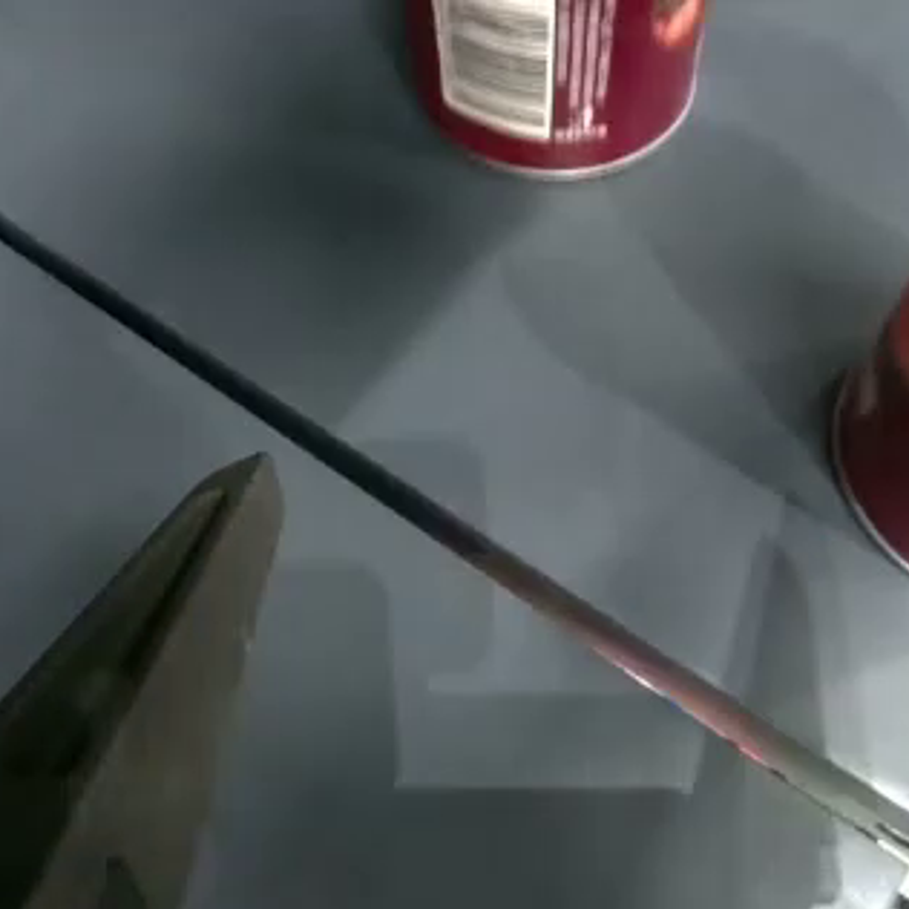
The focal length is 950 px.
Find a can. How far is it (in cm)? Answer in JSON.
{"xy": [556, 76], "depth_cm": 18.6}
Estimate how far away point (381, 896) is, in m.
0.16
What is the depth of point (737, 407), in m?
0.20
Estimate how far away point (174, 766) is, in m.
0.09
